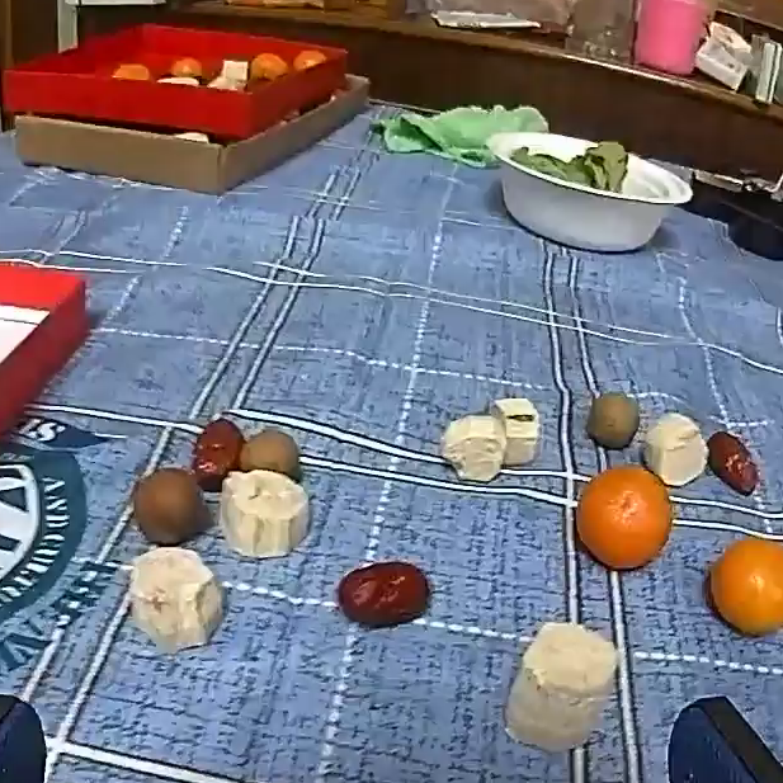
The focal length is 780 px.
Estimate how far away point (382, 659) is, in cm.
22.8
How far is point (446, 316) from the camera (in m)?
0.40
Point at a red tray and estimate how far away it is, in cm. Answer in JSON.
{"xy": [74, 81], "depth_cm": 53.9}
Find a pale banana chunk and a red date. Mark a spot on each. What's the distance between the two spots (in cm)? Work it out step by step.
Pale banana chunk: at (264, 510), depth ≈ 25.3 cm
Red date: at (391, 592), depth ≈ 23.1 cm
Difference in the image plane ≈ 4.6 cm
Depth difference = 25.3 − 23.1 = 2.2 cm
Straight-line distance = √(difference in the image plane² + depth difference²) = √(4.6² + 2.2²) = 5.1 cm
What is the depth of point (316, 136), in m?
0.64
